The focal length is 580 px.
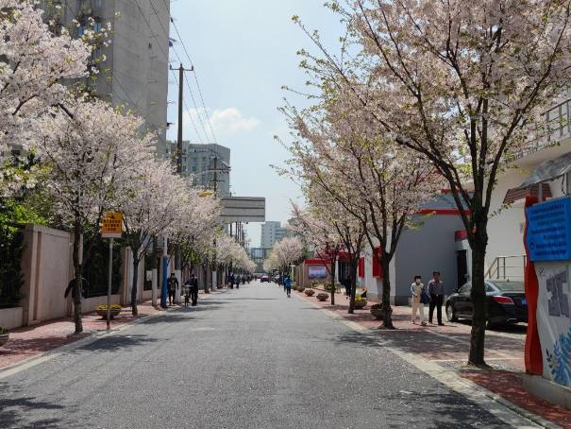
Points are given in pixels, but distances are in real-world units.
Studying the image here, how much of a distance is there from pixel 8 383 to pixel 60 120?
9259 millimetres

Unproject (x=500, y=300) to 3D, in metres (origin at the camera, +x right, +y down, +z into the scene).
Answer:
(6.10, 2.42, 16.54)

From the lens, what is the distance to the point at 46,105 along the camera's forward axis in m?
10.2

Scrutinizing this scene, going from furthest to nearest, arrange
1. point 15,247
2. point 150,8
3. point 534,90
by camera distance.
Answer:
point 150,8, point 15,247, point 534,90

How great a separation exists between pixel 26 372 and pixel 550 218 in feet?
27.5

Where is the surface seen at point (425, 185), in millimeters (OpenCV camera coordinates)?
(4666, -963, 19440)

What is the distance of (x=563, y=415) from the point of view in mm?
6761

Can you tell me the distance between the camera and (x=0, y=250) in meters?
16.2

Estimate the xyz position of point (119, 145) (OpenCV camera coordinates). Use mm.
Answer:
(-4889, -2014, 16906)

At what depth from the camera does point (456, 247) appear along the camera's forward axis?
3064 centimetres

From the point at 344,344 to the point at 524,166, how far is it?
10991 mm

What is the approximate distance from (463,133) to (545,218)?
4.38 meters

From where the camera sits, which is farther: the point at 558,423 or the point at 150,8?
the point at 150,8

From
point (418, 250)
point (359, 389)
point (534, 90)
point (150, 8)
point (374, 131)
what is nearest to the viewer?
point (359, 389)

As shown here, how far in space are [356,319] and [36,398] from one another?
15575mm

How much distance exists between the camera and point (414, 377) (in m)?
9.25

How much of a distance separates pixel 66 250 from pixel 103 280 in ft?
19.2

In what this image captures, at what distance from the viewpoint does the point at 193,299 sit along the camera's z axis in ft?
102

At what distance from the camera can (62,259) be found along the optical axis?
21.0 meters

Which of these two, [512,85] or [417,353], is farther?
[417,353]

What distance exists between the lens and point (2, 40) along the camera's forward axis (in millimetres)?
9586

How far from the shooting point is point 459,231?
29743 mm

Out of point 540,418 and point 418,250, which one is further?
point 418,250
